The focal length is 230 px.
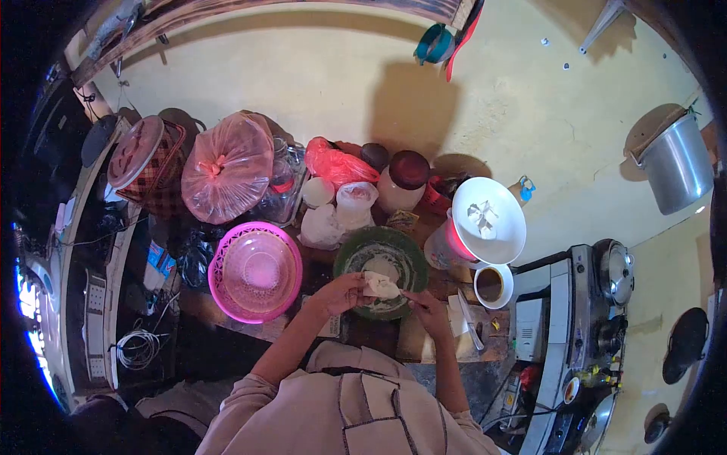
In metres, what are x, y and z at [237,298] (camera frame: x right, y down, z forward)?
(-0.372, 0.191, 0.541)

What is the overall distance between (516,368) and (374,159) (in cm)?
175.2

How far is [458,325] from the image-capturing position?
2.007ft

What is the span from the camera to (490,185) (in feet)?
1.58

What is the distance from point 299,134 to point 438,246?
53.7 cm

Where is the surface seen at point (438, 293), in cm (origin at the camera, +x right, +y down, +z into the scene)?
(18.6, 18.5, 63.2)

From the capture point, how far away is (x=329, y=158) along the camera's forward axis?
22.39 inches

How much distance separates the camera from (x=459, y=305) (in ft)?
2.08

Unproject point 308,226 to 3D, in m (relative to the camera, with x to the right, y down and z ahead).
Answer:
(-0.164, -0.007, 0.581)

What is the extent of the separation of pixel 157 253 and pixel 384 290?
1.25m

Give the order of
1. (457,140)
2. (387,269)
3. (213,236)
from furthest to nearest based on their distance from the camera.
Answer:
(387,269) > (457,140) > (213,236)

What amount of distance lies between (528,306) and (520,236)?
1301mm

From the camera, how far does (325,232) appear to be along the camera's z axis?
1.847 ft

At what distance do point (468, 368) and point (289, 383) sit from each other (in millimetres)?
1493

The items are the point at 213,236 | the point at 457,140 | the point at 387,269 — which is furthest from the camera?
the point at 387,269

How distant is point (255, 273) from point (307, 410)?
0.48 m

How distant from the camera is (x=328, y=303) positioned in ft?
1.33

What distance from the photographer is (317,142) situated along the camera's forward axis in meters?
0.63

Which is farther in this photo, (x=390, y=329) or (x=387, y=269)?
(x=387, y=269)

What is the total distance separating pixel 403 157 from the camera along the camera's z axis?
0.57 metres

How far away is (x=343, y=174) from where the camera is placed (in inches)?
22.65
